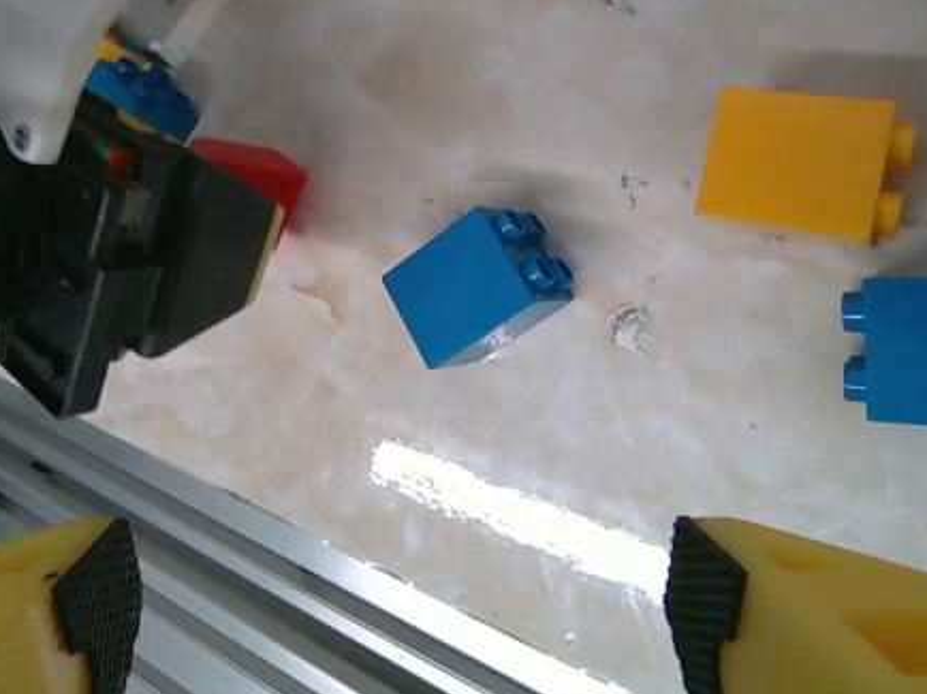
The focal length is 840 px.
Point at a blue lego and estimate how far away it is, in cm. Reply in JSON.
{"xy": [473, 287], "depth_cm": 23.4}
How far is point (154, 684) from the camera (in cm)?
33.8
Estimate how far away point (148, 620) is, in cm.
34.1
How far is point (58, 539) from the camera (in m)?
0.08
